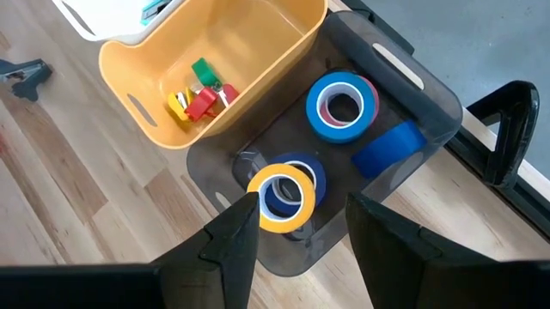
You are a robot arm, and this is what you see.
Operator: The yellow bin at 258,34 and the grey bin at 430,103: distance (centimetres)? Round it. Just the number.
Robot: 20
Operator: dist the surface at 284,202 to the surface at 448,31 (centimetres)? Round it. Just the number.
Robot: 126
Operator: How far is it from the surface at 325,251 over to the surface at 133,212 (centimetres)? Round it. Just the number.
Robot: 24
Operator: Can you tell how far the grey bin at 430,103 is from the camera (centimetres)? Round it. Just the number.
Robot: 23
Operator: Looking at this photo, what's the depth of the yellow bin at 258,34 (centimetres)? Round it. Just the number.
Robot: 33
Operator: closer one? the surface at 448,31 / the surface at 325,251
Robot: surface at 325,251
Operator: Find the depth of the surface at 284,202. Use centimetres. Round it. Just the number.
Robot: 27
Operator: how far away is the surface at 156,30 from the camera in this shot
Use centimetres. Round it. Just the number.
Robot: 30
